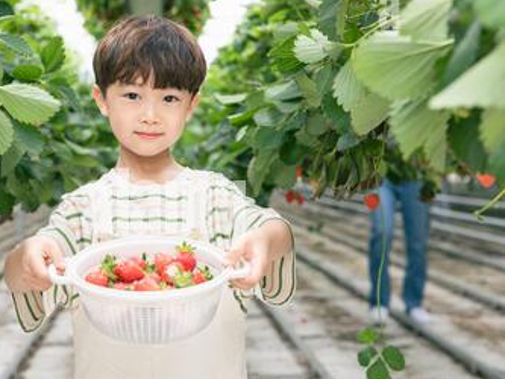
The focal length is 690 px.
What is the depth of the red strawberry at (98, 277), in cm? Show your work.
Edge pixels: (85, 276), (108, 280)
Real size ≈ 3.5 cm
Apparent size = sqrt((108 - 85)^2 + (280 - 276)^2) = 23 px
Depth = focal length * real size / apparent size = 690 * 3.5 / 23 = 105.0 cm
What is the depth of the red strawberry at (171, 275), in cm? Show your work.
Edge pixels: (173, 262), (173, 285)
Real size ≈ 3.4 cm
Apparent size = 285 - 262 = 23 px
Depth = focal length * real size / apparent size = 690 * 3.4 / 23 = 102.0 cm
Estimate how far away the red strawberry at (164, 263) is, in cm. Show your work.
Edge pixels: (160, 253), (160, 275)
Real size ≈ 3.4 cm
Apparent size = 275 - 253 = 22 px
Depth = focal length * real size / apparent size = 690 * 3.4 / 22 = 106.6 cm
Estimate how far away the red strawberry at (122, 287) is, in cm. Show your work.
Edge pixels: (112, 286), (134, 288)
Real size ≈ 3.2 cm
Apparent size = sqrt((134 - 112)^2 + (288 - 286)^2) = 22 px
Depth = focal length * real size / apparent size = 690 * 3.2 / 22 = 100.4 cm
